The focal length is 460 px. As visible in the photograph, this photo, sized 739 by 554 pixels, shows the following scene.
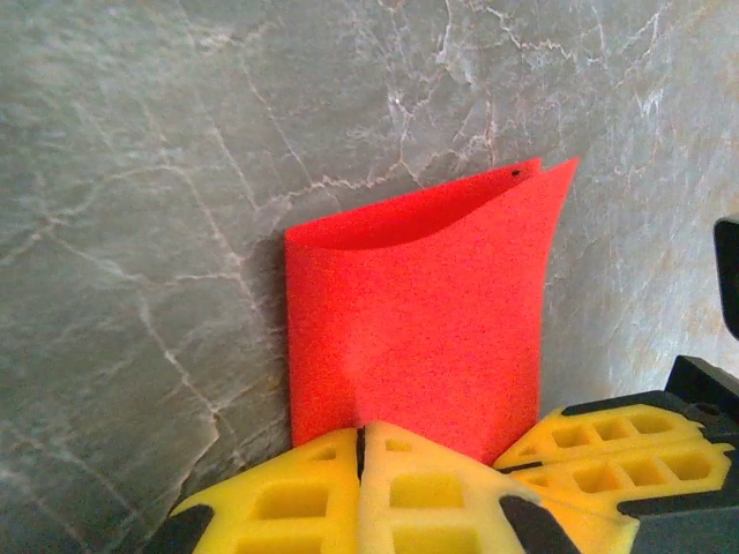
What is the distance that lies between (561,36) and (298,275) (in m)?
0.108

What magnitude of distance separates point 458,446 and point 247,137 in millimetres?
97

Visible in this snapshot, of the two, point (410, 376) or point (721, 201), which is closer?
point (410, 376)

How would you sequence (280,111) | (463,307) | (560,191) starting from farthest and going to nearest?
1. (560,191)
2. (463,307)
3. (280,111)

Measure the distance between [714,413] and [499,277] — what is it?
9.4 centimetres

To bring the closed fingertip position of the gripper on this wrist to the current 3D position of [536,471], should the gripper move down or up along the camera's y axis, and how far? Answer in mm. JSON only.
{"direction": "down", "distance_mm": 22}

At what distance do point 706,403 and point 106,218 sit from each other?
186 mm

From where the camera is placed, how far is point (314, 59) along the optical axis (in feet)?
0.236

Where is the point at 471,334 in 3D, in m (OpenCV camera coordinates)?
(0.028, 0.014, 0.117)

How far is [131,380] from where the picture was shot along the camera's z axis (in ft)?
0.199

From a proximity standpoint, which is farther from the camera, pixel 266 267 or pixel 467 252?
pixel 467 252

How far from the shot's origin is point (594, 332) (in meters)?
0.188

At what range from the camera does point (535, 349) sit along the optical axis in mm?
144

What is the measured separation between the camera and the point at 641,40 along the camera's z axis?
0.170m

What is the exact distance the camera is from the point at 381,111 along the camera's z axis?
0.276 ft

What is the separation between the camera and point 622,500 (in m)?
0.115

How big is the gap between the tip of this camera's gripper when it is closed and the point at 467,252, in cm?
4.9

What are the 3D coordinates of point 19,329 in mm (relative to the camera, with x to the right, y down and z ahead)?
(-39, 6, 51)

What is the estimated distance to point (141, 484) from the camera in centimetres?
6.4

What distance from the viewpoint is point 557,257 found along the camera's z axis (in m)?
0.149

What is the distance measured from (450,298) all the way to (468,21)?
61mm

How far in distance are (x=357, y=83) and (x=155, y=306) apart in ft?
0.163

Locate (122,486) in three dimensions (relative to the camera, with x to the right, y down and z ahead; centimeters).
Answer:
(-3.3, 2.9, 6.2)

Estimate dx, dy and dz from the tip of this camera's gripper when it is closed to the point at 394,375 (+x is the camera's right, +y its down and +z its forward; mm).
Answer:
(5, -14, 4)

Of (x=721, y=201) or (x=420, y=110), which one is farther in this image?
(x=721, y=201)

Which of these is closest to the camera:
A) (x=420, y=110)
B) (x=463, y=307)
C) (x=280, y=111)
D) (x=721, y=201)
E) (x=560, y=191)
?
(x=280, y=111)

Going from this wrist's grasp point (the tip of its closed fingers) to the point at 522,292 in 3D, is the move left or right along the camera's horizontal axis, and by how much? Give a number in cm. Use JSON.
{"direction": "right", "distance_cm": 4.5}
